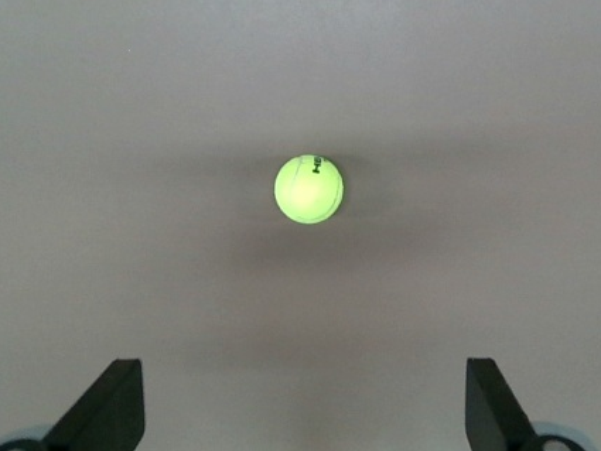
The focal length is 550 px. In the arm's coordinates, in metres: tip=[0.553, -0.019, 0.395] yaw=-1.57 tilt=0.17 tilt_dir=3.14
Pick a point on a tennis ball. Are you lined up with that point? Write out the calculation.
Tennis ball: pixel (310, 181)
Where the gripper would land: (330, 124)
Error right in the picture ≈ -0.018 m
Error up in the picture ≈ -0.039 m
Picture right, in the arm's axes = (cos(yaw), sin(yaw)) = (cos(-1.57), sin(-1.57)) = (0.001, -1.000)
Picture up, in the arm's axes = (-sin(yaw), cos(yaw)) = (1.000, 0.001)
Move = error right × picture right + error up × picture up = -0.018 × (0.001, -1.000) + (-0.039) × (1.000, 0.001) = (-0.039, 0.018) m
Target = tip + move = (0.553, -0.019) + (-0.039, 0.018) = (0.514, -0.001) m
Distance to move = √((-0.039)² + 0.018²) = 0.043 m
Lined up (within 0.02 m)? 0.043 ≥ 0.02, so no
